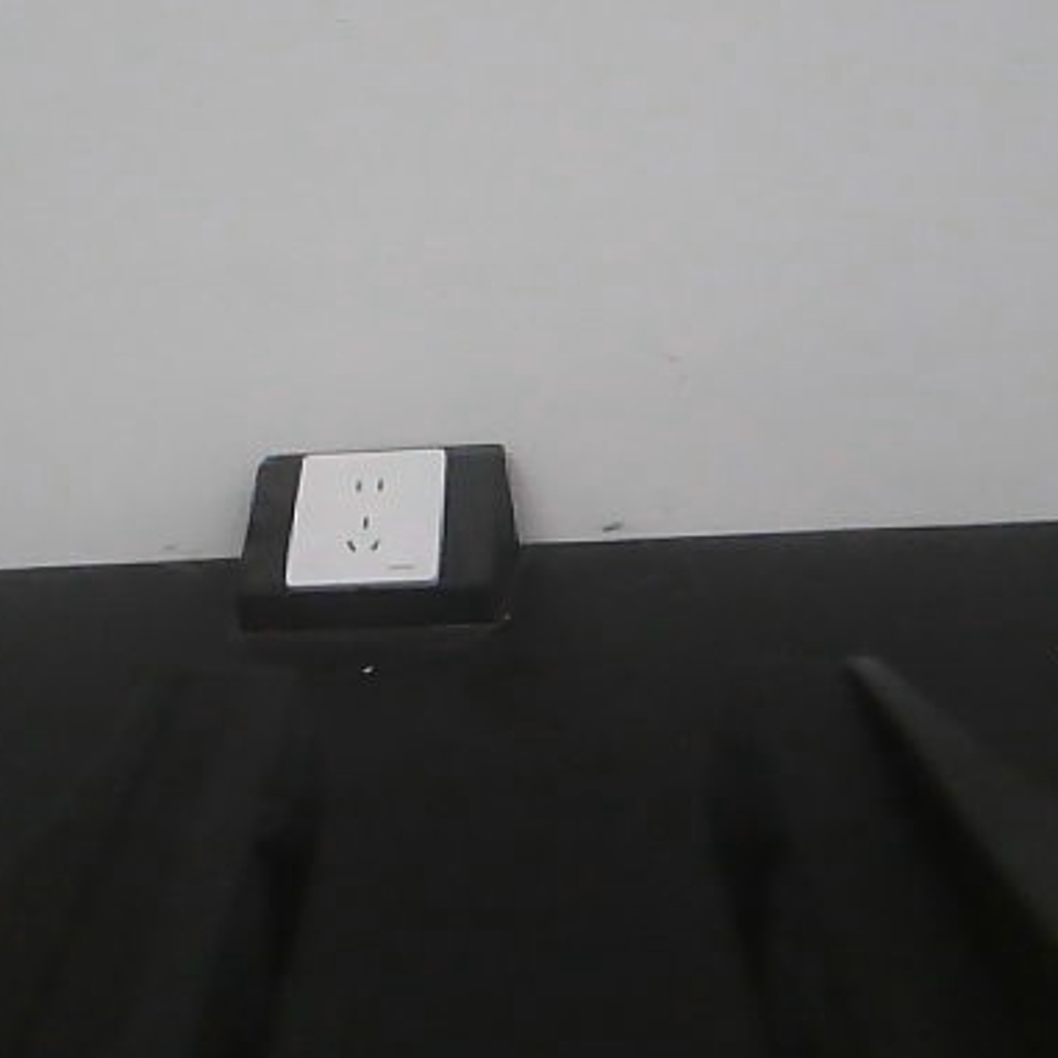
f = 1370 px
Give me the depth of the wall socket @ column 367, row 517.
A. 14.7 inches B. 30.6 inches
B. 30.6 inches
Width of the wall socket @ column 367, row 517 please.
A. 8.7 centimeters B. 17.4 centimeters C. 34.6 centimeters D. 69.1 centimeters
A. 8.7 centimeters
